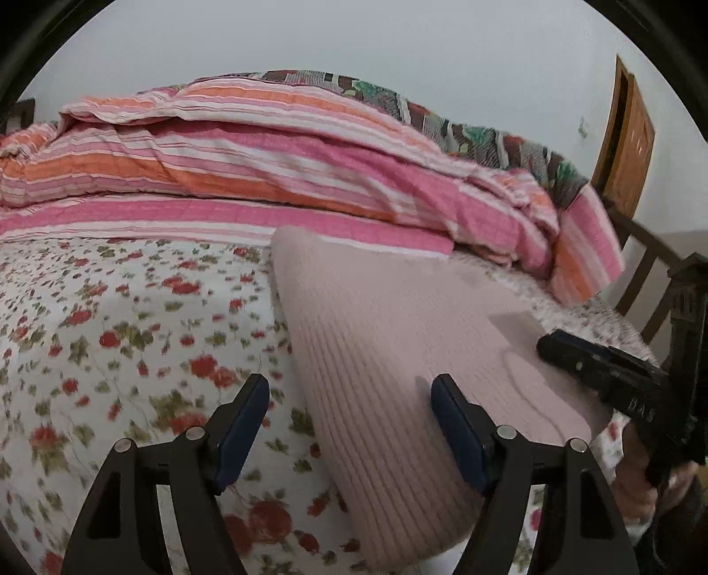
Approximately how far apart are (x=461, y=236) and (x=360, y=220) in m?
0.194

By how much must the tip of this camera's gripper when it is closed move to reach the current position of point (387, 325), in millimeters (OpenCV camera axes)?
(23, -23, 33)

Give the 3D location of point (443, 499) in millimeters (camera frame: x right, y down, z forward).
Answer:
(34, 69, 76)

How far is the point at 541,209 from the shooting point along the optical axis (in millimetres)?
470

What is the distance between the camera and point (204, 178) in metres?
0.308

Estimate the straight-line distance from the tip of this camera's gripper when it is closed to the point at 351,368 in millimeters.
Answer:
5

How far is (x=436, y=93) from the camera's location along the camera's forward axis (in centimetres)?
48.3

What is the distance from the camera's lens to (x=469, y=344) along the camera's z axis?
16.3cm

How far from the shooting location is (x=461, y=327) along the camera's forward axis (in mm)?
179

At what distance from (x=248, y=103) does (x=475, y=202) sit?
16.04 inches

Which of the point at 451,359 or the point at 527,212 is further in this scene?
the point at 527,212

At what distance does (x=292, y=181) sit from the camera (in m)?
0.347

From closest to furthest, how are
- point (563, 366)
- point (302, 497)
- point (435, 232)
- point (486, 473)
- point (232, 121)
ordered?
point (486, 473) < point (302, 497) < point (563, 366) < point (232, 121) < point (435, 232)

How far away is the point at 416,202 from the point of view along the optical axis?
15.84 inches

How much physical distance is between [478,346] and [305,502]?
0.137m

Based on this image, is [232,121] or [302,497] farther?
[232,121]

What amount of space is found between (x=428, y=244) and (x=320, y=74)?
41.7 centimetres

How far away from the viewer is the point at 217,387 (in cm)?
14.0

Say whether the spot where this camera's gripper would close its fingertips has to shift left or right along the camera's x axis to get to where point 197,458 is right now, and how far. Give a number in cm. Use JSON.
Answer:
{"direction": "left", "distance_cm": 4.2}

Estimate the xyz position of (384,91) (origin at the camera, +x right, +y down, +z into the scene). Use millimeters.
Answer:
(74, -460, 443)

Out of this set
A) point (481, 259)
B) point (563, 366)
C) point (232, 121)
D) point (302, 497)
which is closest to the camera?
point (302, 497)

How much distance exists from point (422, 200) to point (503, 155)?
334 mm

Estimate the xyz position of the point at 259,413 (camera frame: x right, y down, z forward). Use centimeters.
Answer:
(-3.6, 4.2, 9.8)

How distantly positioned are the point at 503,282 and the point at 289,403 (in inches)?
17.18

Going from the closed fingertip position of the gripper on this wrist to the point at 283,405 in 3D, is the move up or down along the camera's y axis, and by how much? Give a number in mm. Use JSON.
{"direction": "down", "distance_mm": 21}

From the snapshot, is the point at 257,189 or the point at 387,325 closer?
the point at 387,325

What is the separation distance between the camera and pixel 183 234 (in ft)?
0.902
